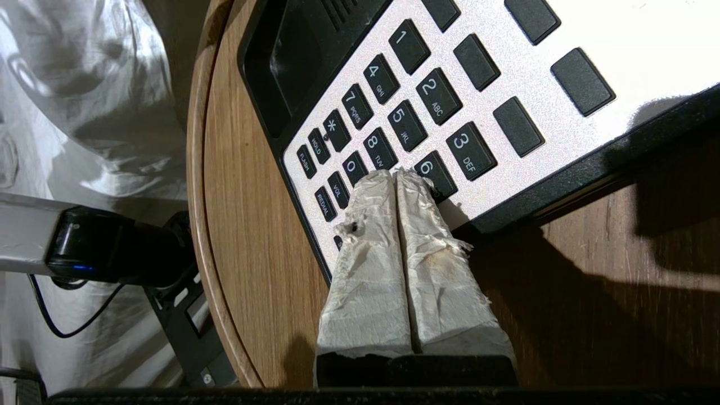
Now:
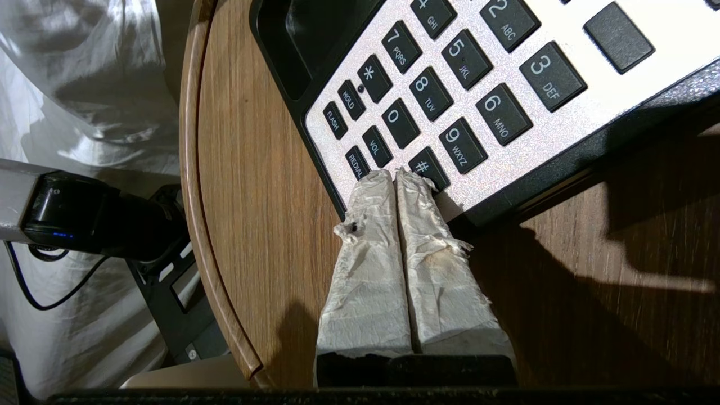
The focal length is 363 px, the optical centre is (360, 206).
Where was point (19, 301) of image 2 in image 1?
[43, 327]
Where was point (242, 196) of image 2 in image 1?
[245, 234]
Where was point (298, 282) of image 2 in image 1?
[299, 317]
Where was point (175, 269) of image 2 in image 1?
[189, 294]
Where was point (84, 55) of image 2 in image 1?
[100, 97]
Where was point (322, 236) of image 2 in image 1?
[319, 275]
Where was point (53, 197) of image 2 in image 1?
[73, 231]
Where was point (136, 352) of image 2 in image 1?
[155, 373]
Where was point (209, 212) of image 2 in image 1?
[216, 247]
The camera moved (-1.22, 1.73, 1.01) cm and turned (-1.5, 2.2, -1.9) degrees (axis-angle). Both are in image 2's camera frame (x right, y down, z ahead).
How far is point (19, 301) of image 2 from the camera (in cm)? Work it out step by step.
Same point in image 1: (43, 327)
Lens distortion: small
Corrected for the turn = (43, 327) rotated by (1.5, -2.2, 1.9) degrees = (16, 310)
Parallax in y = 310 − 301 = 9 px, too small to triangulate
Depth ≈ 80.4 cm
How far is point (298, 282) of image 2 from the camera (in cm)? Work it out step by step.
Same point in image 1: (299, 317)
Lens distortion: small
Corrected for the turn = (299, 317) rotated by (1.5, -2.2, 1.9) degrees = (282, 305)
Parallax in y = 305 − 282 = 23 px
Pixels from centre = 305 − 206 = 99 px
Depth = (focal length × move down − pixels from centre × move ahead) ÷ parallax = (363 × 1.73 − 99 × 1.01) ÷ 23 = (627.99 − 99.99) ÷ 23 = 528 ÷ 23 = 23.0 cm
